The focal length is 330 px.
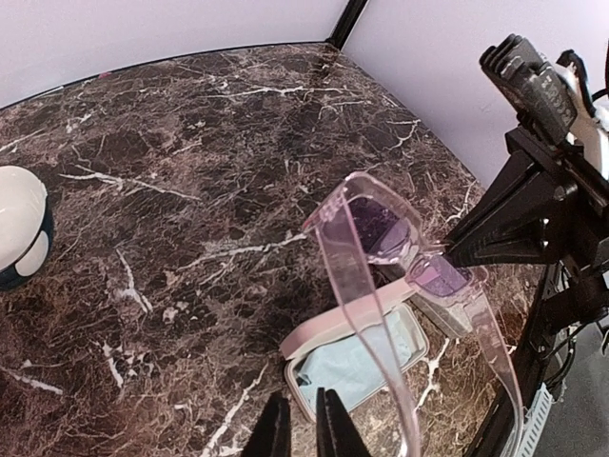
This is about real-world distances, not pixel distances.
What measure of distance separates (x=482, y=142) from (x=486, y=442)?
0.593 m

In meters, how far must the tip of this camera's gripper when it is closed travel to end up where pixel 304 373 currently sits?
0.187

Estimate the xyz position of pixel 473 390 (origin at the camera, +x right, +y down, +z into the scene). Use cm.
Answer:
(22.2, 20.1, 33.4)

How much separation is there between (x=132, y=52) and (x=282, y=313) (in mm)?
459

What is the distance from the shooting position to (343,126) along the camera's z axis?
0.519m

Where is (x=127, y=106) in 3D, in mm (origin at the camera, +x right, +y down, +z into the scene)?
(-231, -168, 383)

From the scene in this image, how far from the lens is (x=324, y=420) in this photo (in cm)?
7.2

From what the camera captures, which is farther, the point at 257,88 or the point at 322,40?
the point at 322,40

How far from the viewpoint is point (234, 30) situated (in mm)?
537

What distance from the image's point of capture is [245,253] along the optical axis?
0.333 meters

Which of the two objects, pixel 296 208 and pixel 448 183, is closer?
pixel 296 208

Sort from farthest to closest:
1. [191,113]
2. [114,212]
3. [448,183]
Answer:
[448,183] → [191,113] → [114,212]

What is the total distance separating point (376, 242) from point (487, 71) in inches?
4.33

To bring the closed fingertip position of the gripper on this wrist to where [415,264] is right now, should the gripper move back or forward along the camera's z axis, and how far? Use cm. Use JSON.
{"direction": "forward", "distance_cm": 10.5}

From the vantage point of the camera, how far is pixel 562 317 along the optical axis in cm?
40.7

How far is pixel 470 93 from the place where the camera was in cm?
60.3

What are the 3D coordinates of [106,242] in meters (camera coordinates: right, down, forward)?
(-0.186, 0.012, 0.283)

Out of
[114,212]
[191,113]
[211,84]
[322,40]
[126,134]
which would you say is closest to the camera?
[114,212]

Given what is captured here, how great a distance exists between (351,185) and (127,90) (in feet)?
1.338

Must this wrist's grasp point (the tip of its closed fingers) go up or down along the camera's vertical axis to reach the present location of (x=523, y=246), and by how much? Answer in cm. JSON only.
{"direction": "up", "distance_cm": 4.4}

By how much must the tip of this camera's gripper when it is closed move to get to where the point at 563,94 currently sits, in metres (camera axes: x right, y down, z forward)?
(0.117, -0.114, 0.011)

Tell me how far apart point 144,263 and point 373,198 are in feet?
0.751

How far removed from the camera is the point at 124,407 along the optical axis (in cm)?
21.4

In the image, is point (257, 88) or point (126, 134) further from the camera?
point (257, 88)

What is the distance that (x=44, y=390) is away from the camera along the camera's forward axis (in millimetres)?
192

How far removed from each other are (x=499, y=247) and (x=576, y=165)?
2.80 inches

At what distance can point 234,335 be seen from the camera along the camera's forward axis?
0.284m
